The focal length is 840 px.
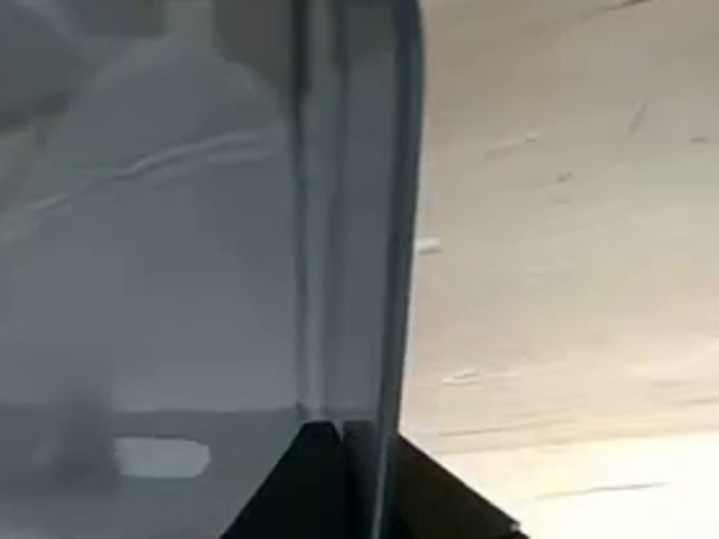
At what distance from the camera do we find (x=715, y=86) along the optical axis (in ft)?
0.419

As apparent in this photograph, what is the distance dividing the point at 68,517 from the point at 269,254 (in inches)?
3.78

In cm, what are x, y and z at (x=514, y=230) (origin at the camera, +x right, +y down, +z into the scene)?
(2.5, -0.6, 14.3)

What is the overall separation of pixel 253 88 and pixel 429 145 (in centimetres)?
2.9

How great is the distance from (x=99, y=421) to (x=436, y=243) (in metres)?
0.085

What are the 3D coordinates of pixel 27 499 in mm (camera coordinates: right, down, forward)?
(-81, 56, 194)

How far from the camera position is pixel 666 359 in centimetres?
15.5

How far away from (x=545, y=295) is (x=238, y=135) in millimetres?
59

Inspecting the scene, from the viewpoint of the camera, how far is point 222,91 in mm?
133

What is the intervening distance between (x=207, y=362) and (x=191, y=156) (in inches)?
1.78

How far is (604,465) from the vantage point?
0.558 feet

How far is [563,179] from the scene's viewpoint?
137mm

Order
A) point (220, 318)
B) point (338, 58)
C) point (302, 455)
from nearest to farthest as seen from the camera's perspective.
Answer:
point (302, 455), point (338, 58), point (220, 318)

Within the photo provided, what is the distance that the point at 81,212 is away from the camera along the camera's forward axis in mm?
147

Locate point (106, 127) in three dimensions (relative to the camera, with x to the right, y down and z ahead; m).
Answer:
(-0.042, -0.024, 0.138)

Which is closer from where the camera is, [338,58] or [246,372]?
[338,58]

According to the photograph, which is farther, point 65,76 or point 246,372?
point 246,372

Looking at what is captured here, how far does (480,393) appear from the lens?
162 mm

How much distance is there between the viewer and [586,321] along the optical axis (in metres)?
0.152

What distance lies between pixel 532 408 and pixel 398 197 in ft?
0.169

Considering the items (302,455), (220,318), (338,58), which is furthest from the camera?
(220,318)

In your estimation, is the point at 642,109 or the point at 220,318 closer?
the point at 642,109

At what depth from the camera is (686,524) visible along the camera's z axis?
0.179 m
